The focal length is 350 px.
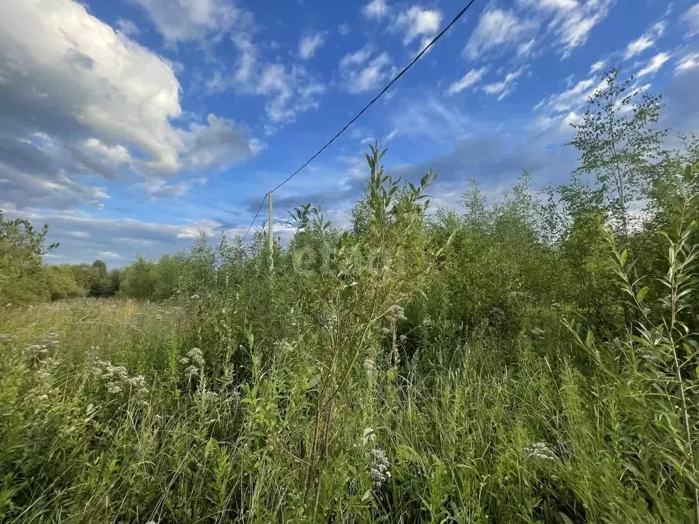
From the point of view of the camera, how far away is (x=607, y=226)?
5.10ft

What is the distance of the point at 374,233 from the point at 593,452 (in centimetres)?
183

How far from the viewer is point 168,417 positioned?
278 cm

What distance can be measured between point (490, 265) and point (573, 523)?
3.80 metres

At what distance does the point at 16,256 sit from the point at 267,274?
3156 millimetres

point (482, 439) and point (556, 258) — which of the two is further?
point (556, 258)

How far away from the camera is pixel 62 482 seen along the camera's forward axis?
82.2 inches

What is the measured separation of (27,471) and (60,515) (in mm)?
367

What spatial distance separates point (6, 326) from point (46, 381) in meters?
2.55

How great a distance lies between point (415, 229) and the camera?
5.29 feet

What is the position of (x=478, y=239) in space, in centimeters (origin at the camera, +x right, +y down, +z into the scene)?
(298, -51, 806)

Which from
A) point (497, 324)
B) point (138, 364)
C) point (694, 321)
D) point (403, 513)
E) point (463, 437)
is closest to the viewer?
point (403, 513)

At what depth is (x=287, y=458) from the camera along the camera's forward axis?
143 cm

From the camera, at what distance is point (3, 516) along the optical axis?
1533mm

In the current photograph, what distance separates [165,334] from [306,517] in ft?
13.6

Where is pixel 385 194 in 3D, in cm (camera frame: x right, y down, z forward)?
(15, -29, 147)

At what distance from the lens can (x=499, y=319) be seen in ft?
15.7

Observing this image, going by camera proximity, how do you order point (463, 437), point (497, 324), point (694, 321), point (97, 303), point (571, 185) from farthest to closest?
point (97, 303) → point (571, 185) → point (497, 324) → point (694, 321) → point (463, 437)

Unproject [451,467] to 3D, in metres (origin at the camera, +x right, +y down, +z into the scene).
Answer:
(0.60, 1.21, 2.05)

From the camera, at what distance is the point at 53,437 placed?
7.22ft

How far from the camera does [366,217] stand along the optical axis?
171 cm

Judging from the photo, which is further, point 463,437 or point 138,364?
point 138,364

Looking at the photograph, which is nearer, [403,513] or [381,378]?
[403,513]
